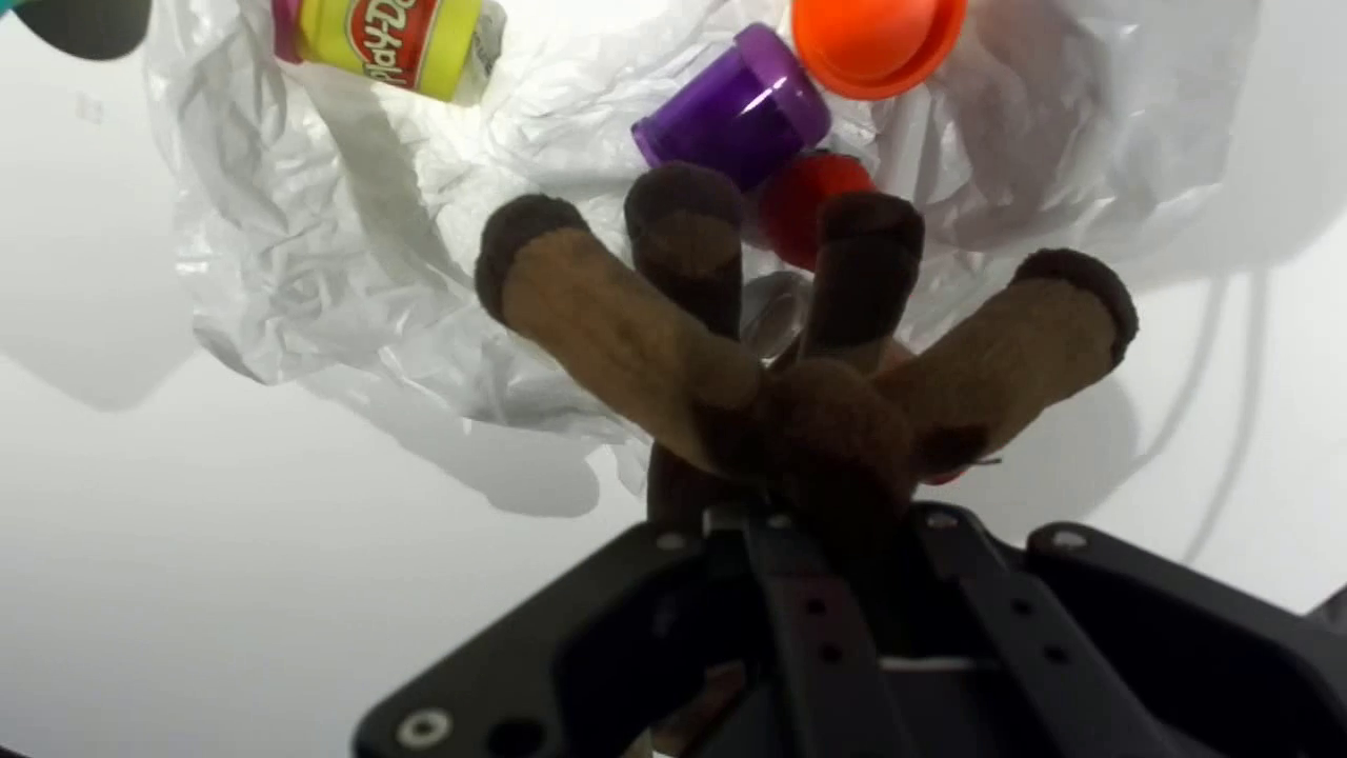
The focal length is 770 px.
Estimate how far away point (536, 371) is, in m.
0.313
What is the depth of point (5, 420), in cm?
36.7
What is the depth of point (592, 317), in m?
0.136
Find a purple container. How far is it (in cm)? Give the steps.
Position in the image: (745, 117)
Edges: (695, 77), (774, 172)
Size in the image = √((774 − 695)² + (172 − 77)²) = 124 px
Physical size ≈ 4.1 cm
Distance from the camera = focal length × physical size ÷ size in the image = 770 × 4.1 ÷ 124 = 25.5 cm
